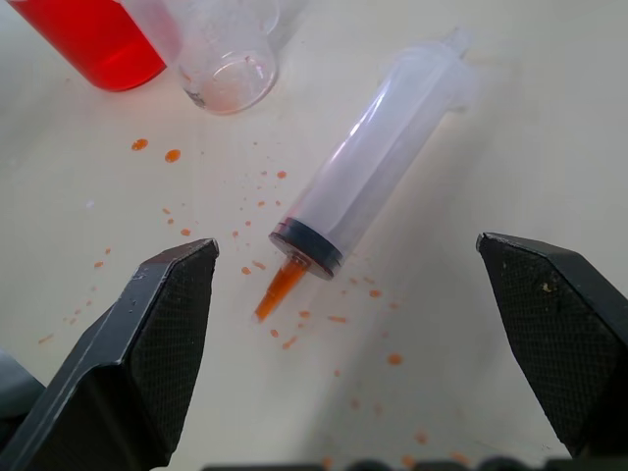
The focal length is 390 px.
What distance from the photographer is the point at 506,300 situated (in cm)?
8.9

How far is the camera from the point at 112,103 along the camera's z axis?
31.5cm

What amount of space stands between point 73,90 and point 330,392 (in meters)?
0.338

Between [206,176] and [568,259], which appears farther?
[206,176]

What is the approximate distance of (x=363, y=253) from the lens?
0.618 ft

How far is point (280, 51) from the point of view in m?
0.283

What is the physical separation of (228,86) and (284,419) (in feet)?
0.675

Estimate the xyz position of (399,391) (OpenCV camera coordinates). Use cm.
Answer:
(3.8, 6.5, 16.0)

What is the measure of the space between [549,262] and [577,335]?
0.049 feet

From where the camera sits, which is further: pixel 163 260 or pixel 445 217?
pixel 445 217

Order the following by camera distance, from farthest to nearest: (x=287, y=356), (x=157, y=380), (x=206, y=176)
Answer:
1. (x=206, y=176)
2. (x=287, y=356)
3. (x=157, y=380)

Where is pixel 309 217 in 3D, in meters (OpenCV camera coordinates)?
(0.001, -0.009, 0.187)

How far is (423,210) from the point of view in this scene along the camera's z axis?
18.9 centimetres

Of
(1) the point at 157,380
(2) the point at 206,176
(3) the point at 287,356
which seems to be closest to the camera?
(1) the point at 157,380

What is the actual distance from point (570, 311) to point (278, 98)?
9.14 inches

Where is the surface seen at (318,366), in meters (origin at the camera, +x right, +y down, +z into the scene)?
(0.005, 0.059, 0.175)

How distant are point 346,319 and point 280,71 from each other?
0.610ft

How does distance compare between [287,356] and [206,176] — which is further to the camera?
[206,176]

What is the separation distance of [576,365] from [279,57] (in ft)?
0.890

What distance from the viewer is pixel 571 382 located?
0.068 m

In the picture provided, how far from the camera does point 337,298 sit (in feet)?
0.604

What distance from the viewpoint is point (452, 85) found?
21.4 cm

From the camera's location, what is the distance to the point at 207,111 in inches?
10.90
